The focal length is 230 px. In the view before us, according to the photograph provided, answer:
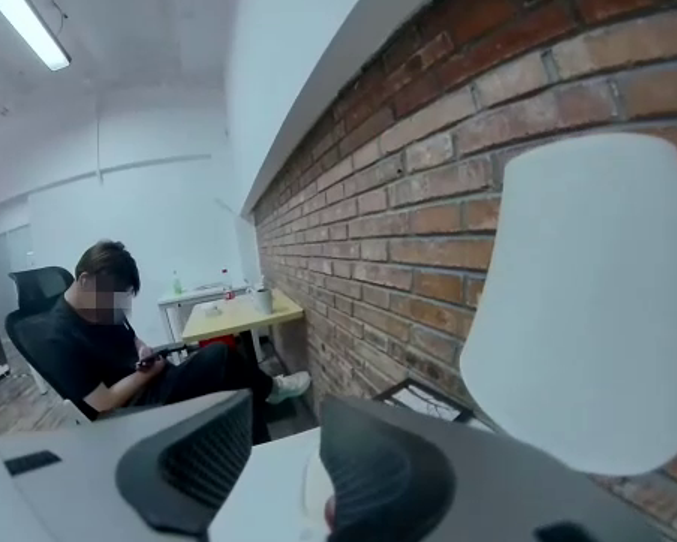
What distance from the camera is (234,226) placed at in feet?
6.795

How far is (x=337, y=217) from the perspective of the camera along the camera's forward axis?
2.328 feet

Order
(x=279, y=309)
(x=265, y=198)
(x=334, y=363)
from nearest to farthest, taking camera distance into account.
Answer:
(x=334, y=363) → (x=279, y=309) → (x=265, y=198)

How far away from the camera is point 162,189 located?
1.719 metres

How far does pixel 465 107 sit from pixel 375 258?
370mm

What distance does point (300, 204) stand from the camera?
3.226 ft

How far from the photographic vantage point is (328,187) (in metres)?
0.736

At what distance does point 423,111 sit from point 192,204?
7.232 feet

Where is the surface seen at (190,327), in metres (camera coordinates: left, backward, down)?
(0.721, -0.940, 0.278)

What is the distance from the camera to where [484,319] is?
17.2 centimetres

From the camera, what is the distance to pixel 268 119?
2.326 feet

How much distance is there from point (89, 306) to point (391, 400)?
921 mm

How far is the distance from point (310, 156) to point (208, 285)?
1570 millimetres

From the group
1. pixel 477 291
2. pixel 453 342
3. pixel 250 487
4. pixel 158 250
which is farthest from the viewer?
pixel 158 250

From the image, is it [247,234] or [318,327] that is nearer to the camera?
[318,327]

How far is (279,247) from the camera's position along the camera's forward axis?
1.403 m

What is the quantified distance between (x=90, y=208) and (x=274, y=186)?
6.514ft

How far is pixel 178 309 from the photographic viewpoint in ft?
5.273

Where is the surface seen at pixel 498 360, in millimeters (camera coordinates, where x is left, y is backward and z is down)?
(-116, -143, 61)

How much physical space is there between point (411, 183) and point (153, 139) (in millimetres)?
2543

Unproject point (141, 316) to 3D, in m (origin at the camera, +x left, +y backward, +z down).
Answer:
(1.904, -1.659, 0.438)

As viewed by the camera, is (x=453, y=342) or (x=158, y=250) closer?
(x=453, y=342)

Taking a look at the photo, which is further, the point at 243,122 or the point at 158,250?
the point at 158,250
